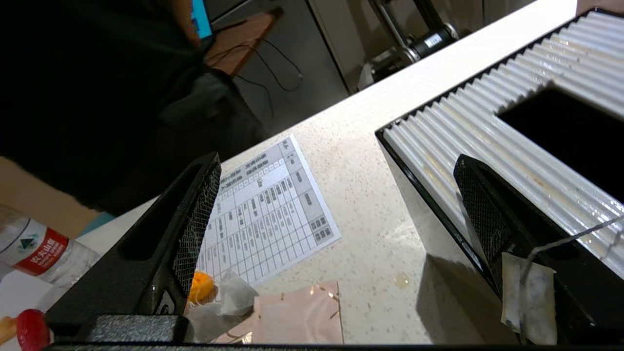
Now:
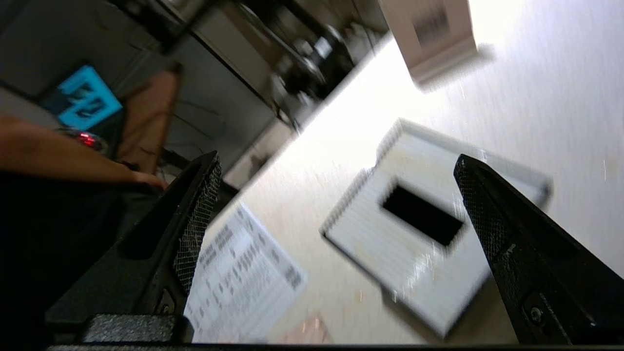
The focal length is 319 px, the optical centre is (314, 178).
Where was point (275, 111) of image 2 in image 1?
hidden
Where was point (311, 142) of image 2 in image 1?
[400, 88]
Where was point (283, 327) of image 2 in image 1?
[285, 282]
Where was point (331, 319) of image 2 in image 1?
[353, 293]
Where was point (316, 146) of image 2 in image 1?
[405, 93]
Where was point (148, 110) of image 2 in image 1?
[234, 42]
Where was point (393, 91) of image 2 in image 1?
hidden
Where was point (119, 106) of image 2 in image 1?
[209, 33]
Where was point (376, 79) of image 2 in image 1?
[513, 33]
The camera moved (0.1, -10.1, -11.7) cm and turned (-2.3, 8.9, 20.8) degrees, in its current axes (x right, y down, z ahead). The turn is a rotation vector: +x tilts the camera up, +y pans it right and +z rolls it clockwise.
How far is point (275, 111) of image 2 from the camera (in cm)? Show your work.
In image 1: hidden, so can't triangulate
Depth ≈ 185.0 cm
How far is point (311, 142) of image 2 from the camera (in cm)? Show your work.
In image 1: (400, 88)
Lens distortion: small
Corrected for the turn = (400, 88) rotated by (2.3, -8.9, -20.8) degrees = (311, 61)
Parallax in y = 61 − 142 = -81 px
Pixels from centre = 61 − 178 = -117 px
Depth = (focal length × move down − pixels from centre × move ahead) ÷ parallax = (319 × (-10.1) − (-117) × (-11.7)) ÷ (-81) = (-3221.9 − 1368.9) ÷ (-81) = -4590.8 ÷ (-81) = 56.7 cm
